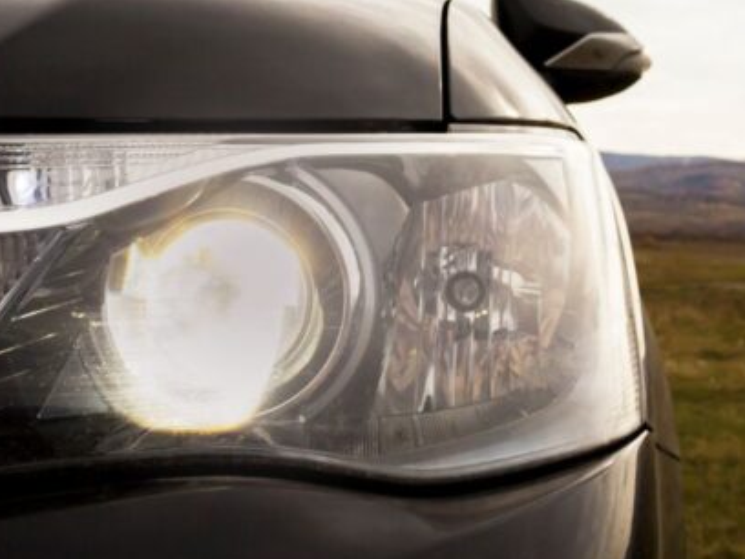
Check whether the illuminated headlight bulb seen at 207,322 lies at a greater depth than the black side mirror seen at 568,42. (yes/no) No.
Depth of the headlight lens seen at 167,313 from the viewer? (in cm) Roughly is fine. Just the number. 80
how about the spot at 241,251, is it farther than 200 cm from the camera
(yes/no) No.
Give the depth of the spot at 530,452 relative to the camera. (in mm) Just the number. 829
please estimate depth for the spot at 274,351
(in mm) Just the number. 812
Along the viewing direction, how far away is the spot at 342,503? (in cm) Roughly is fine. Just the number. 77
